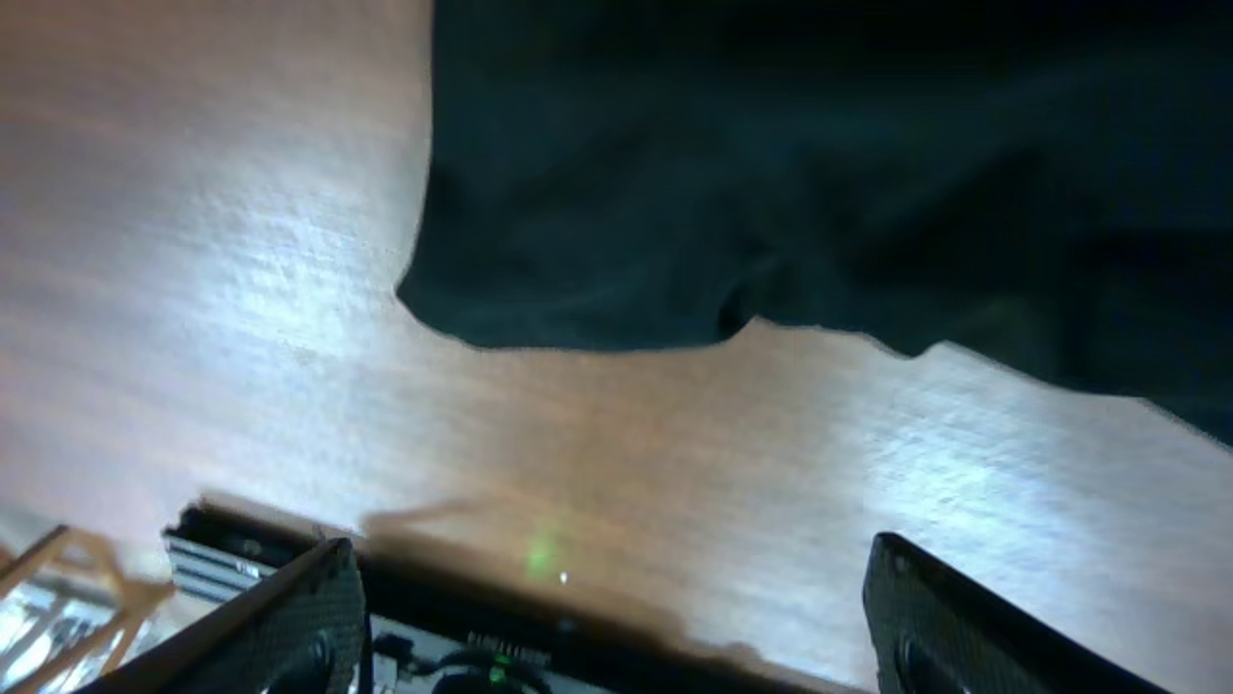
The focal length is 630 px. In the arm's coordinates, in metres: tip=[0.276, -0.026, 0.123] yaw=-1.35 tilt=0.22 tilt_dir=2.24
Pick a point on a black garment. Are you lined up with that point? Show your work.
Black garment: pixel (914, 172)
Where the gripper would land: (685, 288)
Offset right in the picture ≈ 0.053 m
Offset up in the picture ≈ 0.038 m
Picture right, in the arm's axes = (cos(yaw), sin(yaw)) = (cos(-1.35), sin(-1.35)) = (0.219, -0.976)
Picture up, in the arm's axes = (-sin(yaw), cos(yaw)) = (0.976, 0.219)
Move = offset right × picture right + offset up × picture up = 0.053 × (0.219, -0.976) + 0.038 × (0.976, 0.219) = (0.049, -0.043) m
Goal = tip + move = (0.276, -0.026) + (0.049, -0.043) = (0.325, -0.069) m
Length of the move = √(0.049² + (-0.043)²) = 0.065 m
Lined up (within 0.02 m)? 0.065 ≥ 0.02, so no
